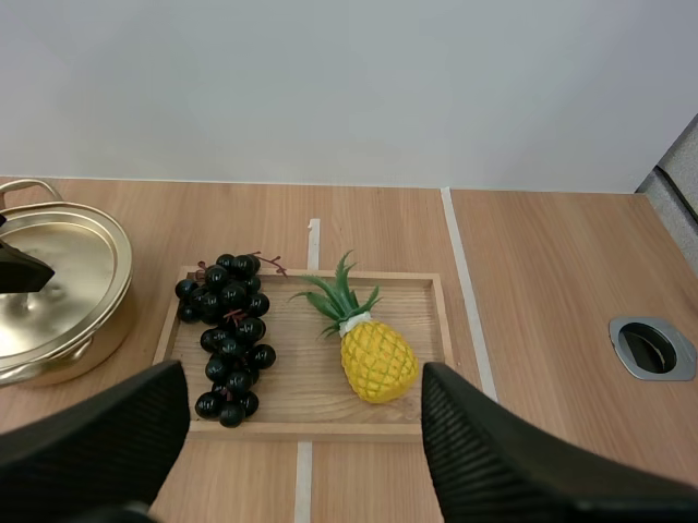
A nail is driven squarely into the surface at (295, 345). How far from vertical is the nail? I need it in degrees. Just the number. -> 0
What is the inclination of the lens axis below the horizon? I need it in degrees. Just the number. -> 53
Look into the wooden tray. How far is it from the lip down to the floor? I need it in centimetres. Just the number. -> 1.6
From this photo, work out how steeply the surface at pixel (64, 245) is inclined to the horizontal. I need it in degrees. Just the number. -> 10
